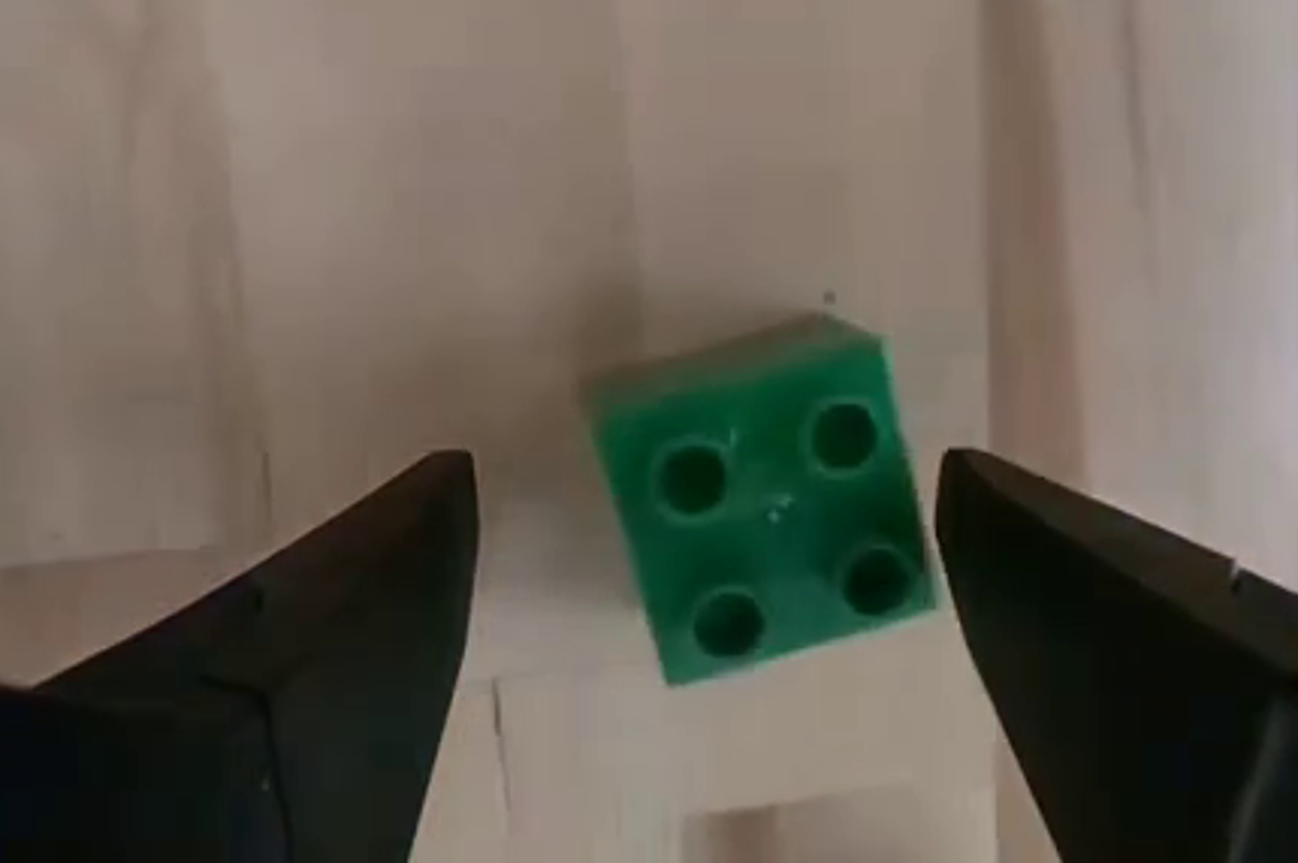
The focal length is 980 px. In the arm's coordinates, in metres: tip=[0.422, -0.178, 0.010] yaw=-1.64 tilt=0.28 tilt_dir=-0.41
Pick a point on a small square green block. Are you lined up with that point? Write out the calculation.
Small square green block: pixel (768, 538)
Going straight down, the gripper lands at: (724, 487)
Gap right in the picture ≈ 0.003 m
Gap up in the picture ≈ -0.003 m
Picture right, in the arm's axes = (cos(yaw), sin(yaw)) = (cos(-1.64), sin(-1.64)) = (-0.069, -0.998)
Picture up, in the arm's axes = (-sin(yaw), cos(yaw)) = (0.998, -0.069)
Move = gap right · picture right + gap up · picture up = 0.003 · (-0.069, -0.998) + (-0.003) · (0.998, -0.069) = (-0.003, -0.003) m
New position = tip + move = (0.422, -0.178) + (-0.003, -0.003) = (0.419, -0.181) m
Distance to move = √((-0.003)² + (-0.003)²) = 0.004 m
Lined up (within 0.02 m)? 0.004 < 0.02, so yes
